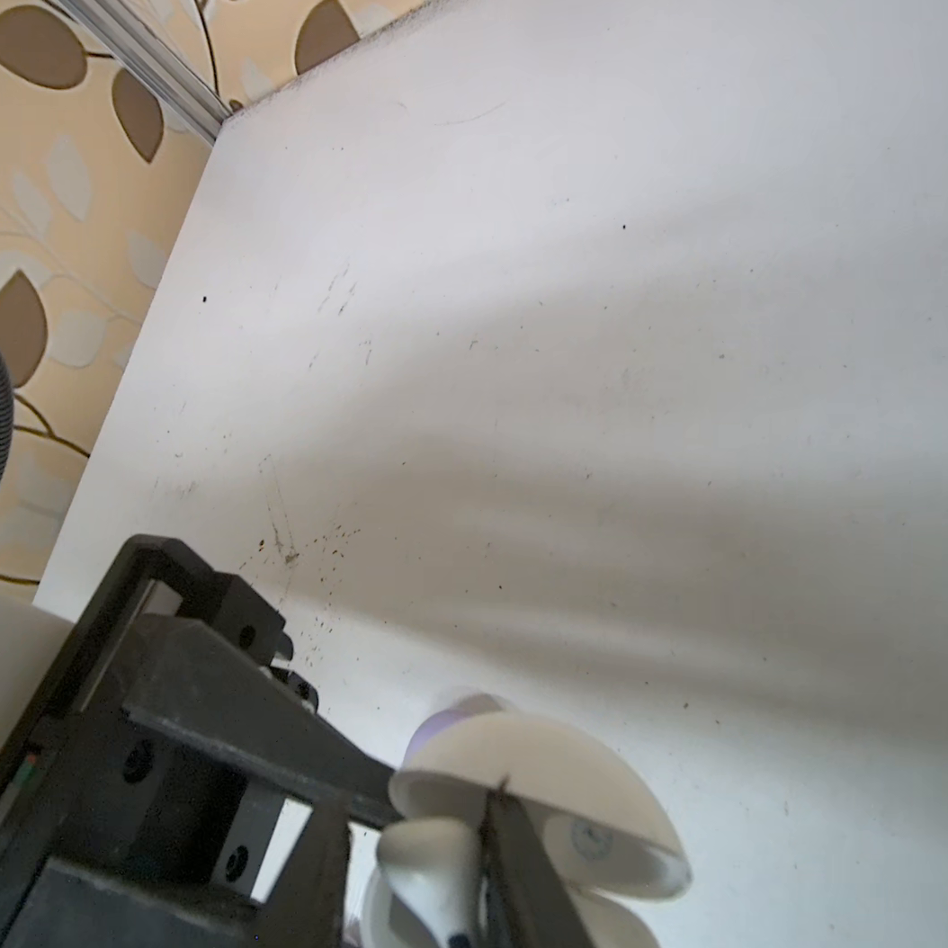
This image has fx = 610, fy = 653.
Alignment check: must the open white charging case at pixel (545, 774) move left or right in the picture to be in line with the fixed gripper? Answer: Left.
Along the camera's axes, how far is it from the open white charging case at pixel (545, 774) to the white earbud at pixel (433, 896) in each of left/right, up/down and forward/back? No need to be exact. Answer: 2 centimetres left, 1 centimetre down and 1 centimetre back.
